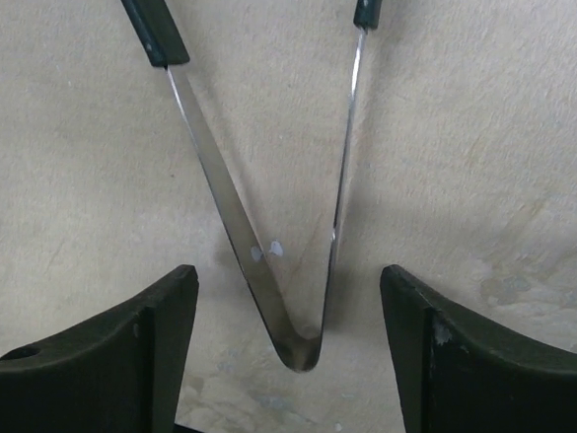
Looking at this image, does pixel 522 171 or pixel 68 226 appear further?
pixel 68 226

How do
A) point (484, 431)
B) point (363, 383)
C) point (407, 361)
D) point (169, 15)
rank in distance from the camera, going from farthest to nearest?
1. point (363, 383)
2. point (169, 15)
3. point (407, 361)
4. point (484, 431)

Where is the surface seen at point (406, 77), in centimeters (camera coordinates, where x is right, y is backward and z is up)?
(3.6, -13.1, 4.3)

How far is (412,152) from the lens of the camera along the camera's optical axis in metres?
0.14

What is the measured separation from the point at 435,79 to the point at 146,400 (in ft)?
0.39

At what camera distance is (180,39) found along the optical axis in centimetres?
13.9

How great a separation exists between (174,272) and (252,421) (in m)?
0.09

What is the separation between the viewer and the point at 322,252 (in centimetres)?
15.3

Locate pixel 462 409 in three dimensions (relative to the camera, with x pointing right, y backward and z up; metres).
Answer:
(0.033, -0.079, -0.037)

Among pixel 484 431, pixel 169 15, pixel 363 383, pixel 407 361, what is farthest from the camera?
pixel 363 383

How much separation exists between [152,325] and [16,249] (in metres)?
0.12

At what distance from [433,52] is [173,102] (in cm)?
8.7

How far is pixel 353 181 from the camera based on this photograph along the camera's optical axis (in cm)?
14.3

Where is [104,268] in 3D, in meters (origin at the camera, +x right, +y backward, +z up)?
(-0.076, -0.175, -0.022)

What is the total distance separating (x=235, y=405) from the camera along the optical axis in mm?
181

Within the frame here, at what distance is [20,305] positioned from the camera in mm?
191

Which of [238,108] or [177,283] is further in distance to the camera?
[238,108]

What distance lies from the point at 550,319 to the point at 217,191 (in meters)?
0.12

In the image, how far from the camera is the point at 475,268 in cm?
14.2

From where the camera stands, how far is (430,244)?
0.14 meters

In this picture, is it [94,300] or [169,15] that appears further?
[94,300]

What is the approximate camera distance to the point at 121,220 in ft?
0.55

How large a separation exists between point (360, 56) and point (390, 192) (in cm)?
4.4
